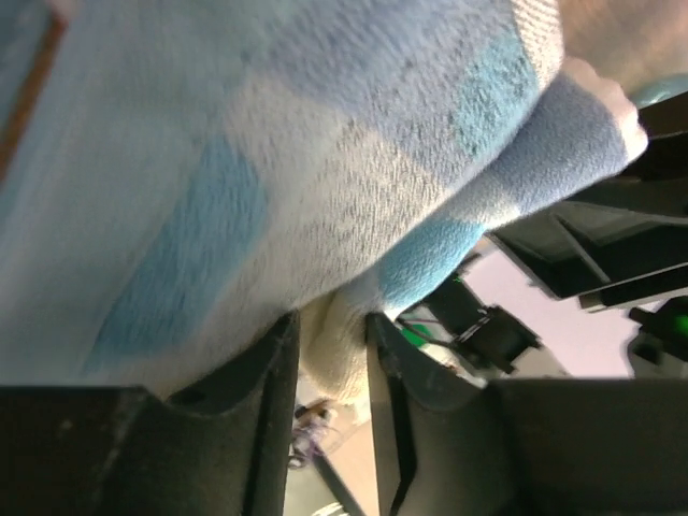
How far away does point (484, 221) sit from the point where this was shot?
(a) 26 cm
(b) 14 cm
b

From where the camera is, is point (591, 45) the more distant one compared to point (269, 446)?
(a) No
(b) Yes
b

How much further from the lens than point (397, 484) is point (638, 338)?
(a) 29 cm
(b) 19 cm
b

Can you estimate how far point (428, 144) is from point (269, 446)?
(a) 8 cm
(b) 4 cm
a

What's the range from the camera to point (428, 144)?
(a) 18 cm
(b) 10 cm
b

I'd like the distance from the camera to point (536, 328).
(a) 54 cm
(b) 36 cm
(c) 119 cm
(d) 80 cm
d

